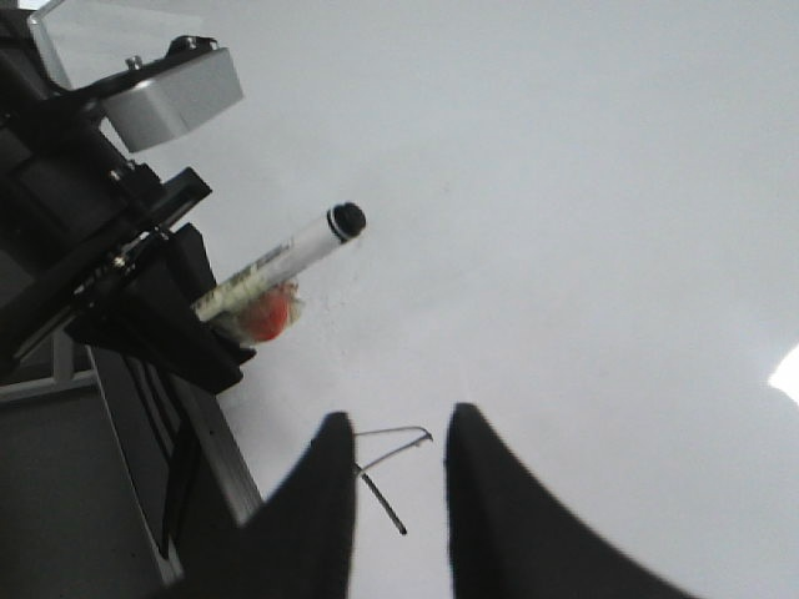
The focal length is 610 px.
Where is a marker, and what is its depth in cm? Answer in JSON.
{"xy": [342, 224], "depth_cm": 25.1}
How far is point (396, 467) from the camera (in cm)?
35.8
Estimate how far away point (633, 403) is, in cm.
32.3
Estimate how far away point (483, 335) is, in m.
0.372
